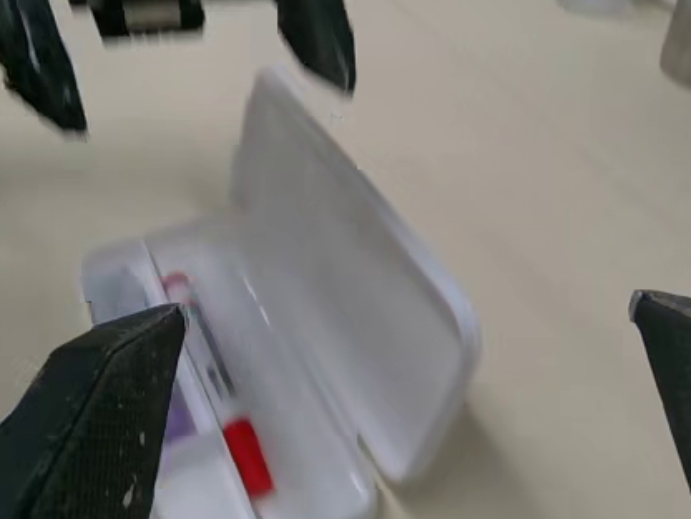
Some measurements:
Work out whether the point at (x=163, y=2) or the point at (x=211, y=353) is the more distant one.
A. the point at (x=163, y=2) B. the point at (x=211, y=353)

B

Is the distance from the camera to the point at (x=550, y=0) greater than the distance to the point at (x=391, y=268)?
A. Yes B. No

A

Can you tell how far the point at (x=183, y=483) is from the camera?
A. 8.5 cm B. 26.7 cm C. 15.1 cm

B

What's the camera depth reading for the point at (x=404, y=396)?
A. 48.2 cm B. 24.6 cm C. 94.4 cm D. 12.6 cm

B

